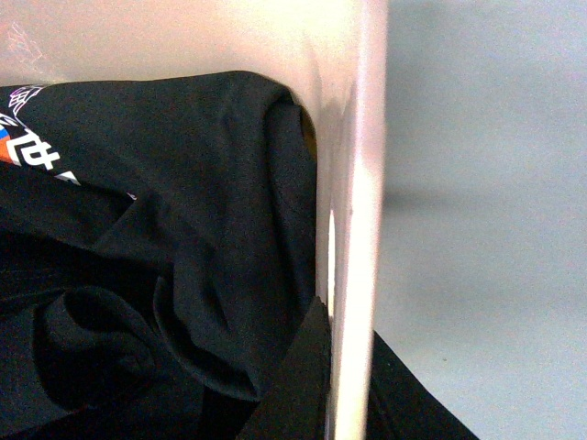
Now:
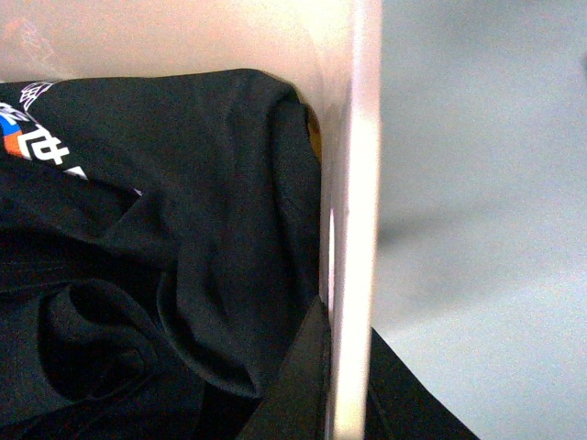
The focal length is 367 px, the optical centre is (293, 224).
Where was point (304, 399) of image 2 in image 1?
on the gripper
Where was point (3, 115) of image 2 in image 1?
out of view
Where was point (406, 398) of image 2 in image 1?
on the gripper
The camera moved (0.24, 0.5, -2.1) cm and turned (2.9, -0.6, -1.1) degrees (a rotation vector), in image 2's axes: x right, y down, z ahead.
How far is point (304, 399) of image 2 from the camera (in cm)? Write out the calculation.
Same point in image 1: it moves with the camera, so can't triangulate
Estimated depth ≈ 6.5 cm
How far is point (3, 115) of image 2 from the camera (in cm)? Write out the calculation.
Same point in image 1: out of view, so can't triangulate
Estimated depth ≈ 22.3 cm
